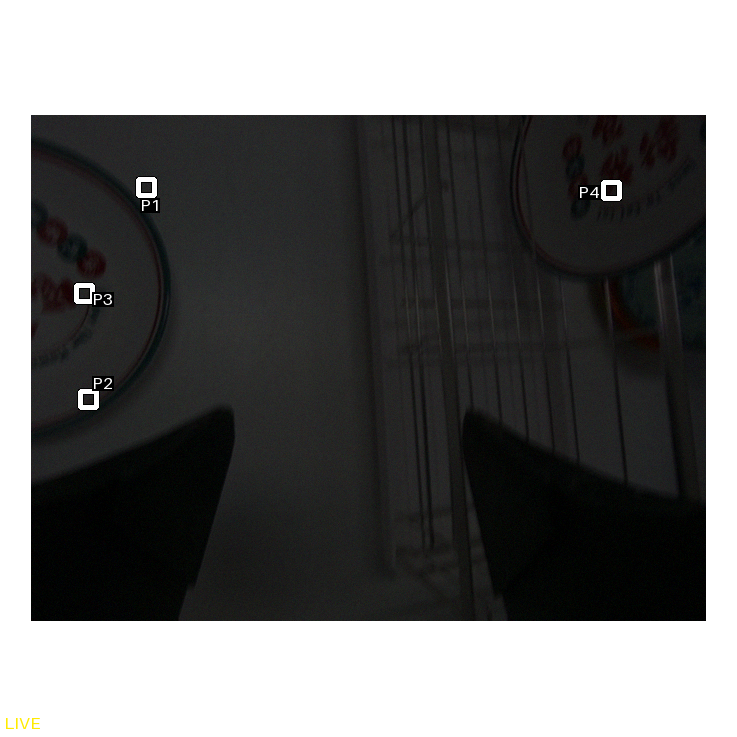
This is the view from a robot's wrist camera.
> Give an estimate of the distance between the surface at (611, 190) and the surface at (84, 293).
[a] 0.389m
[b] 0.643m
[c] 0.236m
a
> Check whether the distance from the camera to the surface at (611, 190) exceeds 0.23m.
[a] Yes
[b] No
a
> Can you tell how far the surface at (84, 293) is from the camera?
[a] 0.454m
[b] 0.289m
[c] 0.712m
b
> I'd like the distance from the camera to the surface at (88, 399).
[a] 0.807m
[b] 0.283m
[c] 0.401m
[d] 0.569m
b
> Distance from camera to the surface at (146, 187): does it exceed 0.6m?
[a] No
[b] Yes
a
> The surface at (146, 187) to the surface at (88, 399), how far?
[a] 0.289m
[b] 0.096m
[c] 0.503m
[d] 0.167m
d
